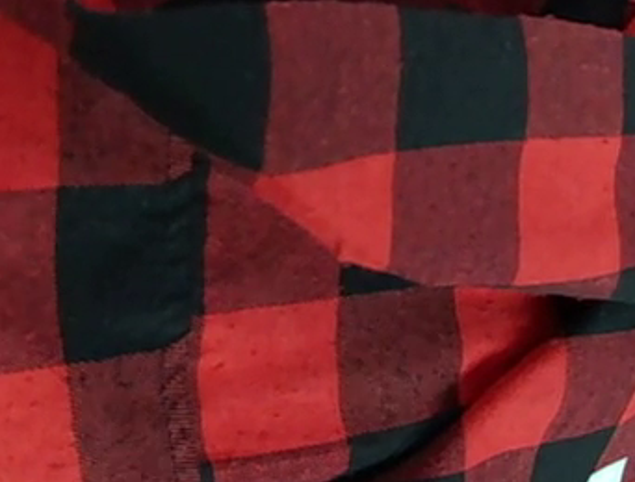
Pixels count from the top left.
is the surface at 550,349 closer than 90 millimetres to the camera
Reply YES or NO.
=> NO
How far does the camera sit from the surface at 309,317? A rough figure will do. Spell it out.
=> one hundred ninety-seven millimetres
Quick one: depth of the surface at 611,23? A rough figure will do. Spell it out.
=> two hundred nineteen millimetres
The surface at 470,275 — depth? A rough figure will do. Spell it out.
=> one hundred eighty-seven millimetres
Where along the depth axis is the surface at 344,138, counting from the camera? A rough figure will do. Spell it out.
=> one hundred fifty-nine millimetres
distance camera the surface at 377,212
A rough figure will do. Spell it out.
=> one hundred sixty-eight millimetres
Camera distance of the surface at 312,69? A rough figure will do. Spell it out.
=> one hundred fifty-one millimetres
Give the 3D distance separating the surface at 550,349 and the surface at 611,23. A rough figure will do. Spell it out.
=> one hundred millimetres
